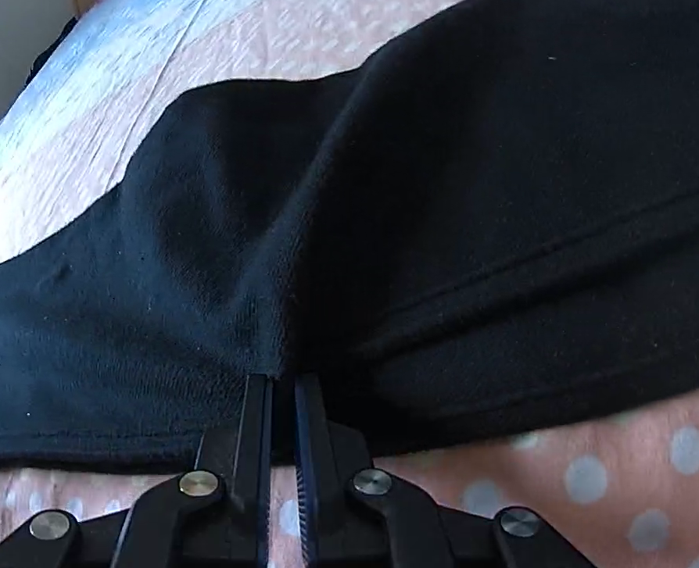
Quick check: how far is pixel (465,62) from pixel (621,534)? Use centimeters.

14.4cm

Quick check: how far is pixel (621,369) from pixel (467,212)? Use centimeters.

6.0cm

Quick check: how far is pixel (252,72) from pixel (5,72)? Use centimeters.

229.2cm

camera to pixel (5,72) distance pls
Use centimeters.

169.1cm

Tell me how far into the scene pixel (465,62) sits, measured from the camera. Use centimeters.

14.5cm

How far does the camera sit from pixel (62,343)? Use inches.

7.6in

